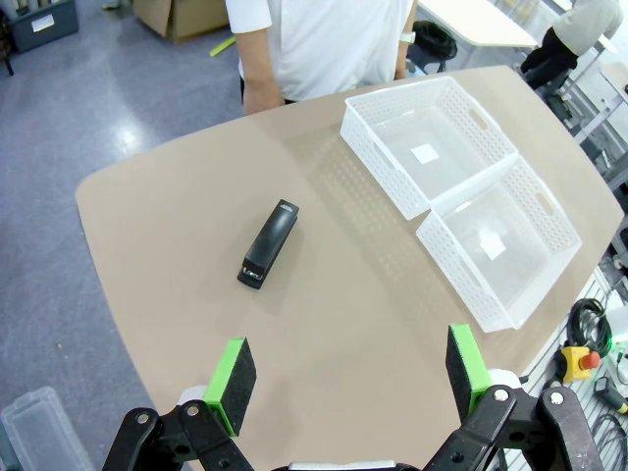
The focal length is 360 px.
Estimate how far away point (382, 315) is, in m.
0.470
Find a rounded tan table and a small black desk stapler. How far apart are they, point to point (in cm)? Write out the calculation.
Rounded tan table: at (166, 246), depth ≈ 44.0 cm
Small black desk stapler: at (269, 244), depth ≈ 41.9 cm
Gap in the image plane ≈ 14.1 cm
Depth gap = 44.0 − 41.9 = 2.1 cm
Total distance = √(gap in the image plane² + depth gap²) = √(14.1² + 2.1²) = 14.3 cm
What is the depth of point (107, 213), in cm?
43.6
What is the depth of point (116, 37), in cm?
186.1
